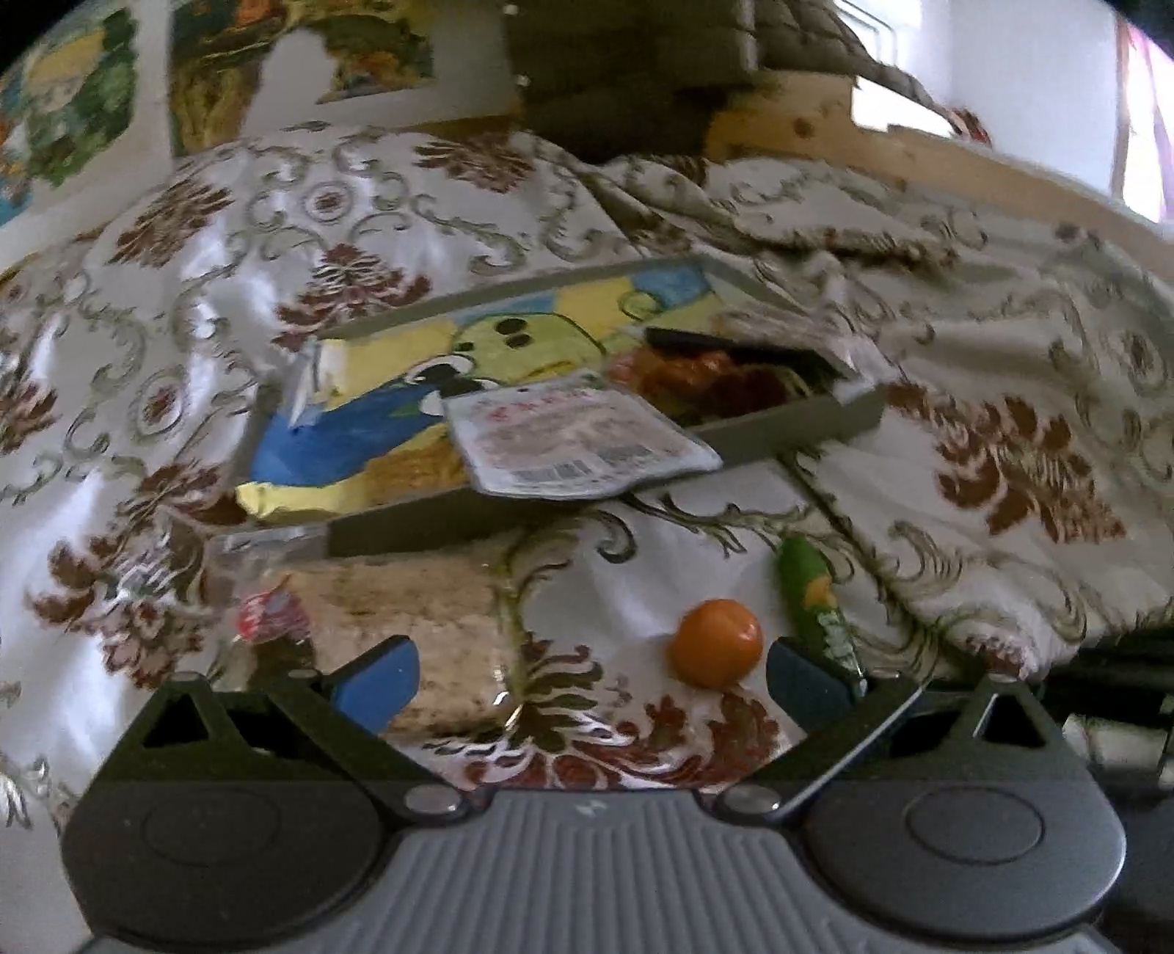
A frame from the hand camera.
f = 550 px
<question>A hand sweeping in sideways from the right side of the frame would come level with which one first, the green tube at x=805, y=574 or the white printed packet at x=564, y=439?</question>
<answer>The green tube</answer>
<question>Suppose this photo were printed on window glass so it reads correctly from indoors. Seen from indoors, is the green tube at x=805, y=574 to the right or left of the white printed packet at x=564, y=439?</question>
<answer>Right</answer>
